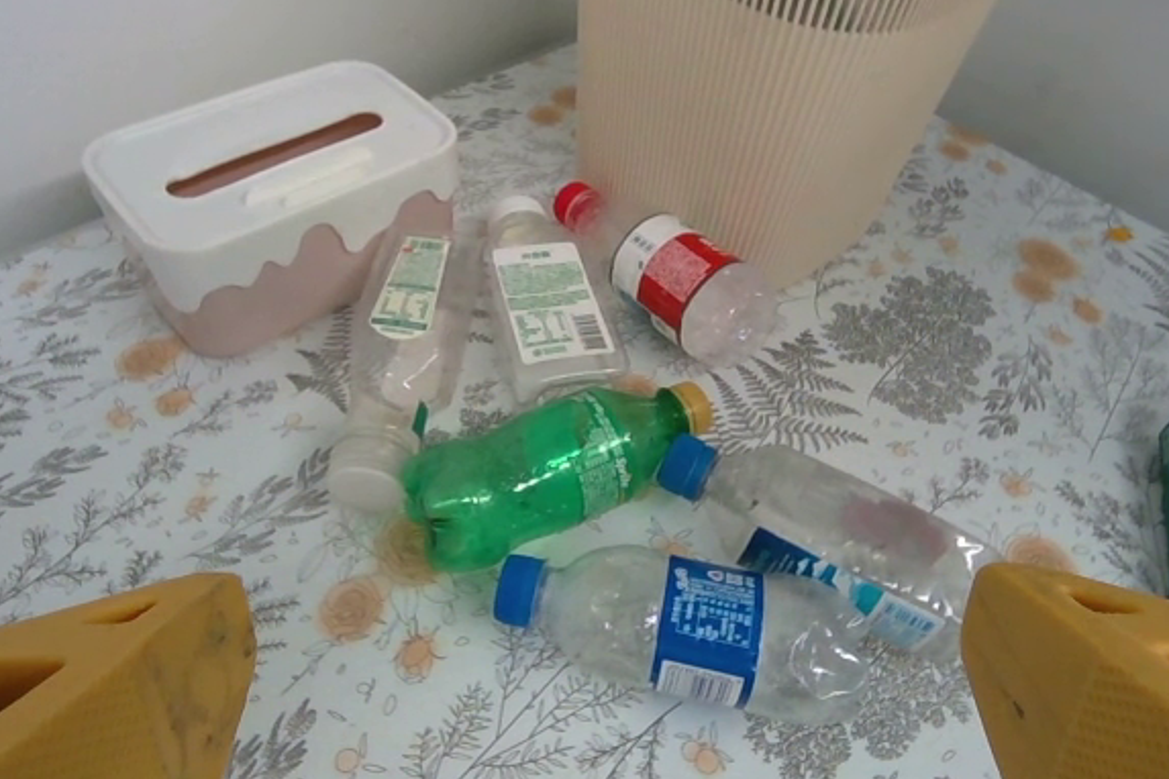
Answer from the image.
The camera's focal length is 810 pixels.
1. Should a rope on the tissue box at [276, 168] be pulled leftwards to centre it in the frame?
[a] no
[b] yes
[a] no
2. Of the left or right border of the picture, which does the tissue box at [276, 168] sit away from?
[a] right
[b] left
[a] right
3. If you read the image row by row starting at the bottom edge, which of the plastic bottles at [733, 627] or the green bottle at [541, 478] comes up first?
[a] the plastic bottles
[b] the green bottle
[a] the plastic bottles
